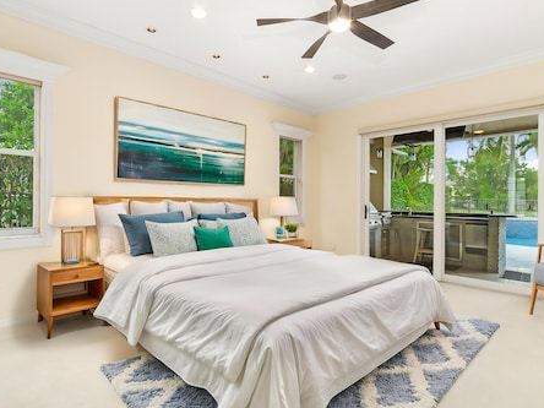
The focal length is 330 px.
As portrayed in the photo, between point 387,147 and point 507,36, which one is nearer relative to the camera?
point 507,36

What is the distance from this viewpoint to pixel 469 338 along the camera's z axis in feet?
9.04

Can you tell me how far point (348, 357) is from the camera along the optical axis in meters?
1.82

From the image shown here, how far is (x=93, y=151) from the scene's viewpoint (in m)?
3.37

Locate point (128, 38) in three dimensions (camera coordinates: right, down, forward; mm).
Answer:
(-1519, -1742, 3452)

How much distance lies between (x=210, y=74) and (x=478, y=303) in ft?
13.7

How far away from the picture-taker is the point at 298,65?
13.5ft

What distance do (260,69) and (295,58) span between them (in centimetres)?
53

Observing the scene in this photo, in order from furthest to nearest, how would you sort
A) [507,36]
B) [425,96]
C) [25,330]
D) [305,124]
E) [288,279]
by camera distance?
[305,124] → [425,96] → [507,36] → [25,330] → [288,279]

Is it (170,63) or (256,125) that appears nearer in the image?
(170,63)

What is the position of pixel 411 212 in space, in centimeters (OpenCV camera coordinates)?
(208, 13, 507)

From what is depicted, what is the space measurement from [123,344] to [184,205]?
1677mm

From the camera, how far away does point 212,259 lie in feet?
8.97

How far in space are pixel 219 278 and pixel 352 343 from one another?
0.94 metres

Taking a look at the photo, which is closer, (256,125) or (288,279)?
(288,279)

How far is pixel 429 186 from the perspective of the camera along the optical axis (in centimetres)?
484

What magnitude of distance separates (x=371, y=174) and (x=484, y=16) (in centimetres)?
271

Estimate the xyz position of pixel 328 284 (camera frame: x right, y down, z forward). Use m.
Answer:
(0.37, 0.53, 2.19)

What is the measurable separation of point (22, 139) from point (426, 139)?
490 cm

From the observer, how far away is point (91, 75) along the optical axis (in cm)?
333

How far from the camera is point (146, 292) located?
225cm

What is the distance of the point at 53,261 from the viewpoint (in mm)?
3102

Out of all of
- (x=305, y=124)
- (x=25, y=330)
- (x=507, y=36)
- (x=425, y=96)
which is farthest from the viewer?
(x=305, y=124)
